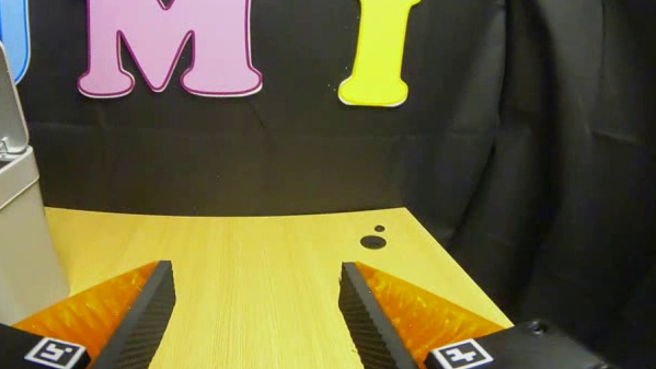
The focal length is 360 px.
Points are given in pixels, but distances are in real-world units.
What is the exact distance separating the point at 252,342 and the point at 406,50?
64.9 centimetres

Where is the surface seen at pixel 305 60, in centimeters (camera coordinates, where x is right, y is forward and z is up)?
(-3.5, 59.5, 25.2)

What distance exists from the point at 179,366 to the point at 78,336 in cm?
37.3

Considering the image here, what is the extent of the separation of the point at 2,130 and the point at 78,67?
0.739ft

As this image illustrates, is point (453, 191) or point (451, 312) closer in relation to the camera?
point (451, 312)

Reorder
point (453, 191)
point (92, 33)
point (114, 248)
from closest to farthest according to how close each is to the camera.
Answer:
point (92, 33) → point (114, 248) → point (453, 191)

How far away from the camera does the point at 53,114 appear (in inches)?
19.67

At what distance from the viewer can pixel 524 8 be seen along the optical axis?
0.660 meters

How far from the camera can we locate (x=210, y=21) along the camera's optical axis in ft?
1.653

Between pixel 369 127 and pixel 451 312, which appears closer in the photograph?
pixel 451 312

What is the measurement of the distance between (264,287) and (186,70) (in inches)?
17.45

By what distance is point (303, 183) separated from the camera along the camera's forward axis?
2.455ft

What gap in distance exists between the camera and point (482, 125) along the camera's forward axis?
32.07 inches

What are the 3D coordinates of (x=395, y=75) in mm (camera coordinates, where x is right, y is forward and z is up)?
(146, 668, 242)

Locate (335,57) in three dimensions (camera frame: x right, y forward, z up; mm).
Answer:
(22, 610, 263)

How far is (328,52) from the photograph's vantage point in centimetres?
60.0

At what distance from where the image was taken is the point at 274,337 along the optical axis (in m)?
0.448

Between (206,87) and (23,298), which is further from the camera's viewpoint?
(206,87)

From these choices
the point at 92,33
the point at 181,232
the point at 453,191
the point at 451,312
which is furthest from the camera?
the point at 453,191

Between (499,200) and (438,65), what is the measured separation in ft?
1.411

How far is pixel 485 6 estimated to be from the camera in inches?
26.68

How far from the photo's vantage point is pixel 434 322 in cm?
11.0

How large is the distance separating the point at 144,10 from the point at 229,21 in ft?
0.503
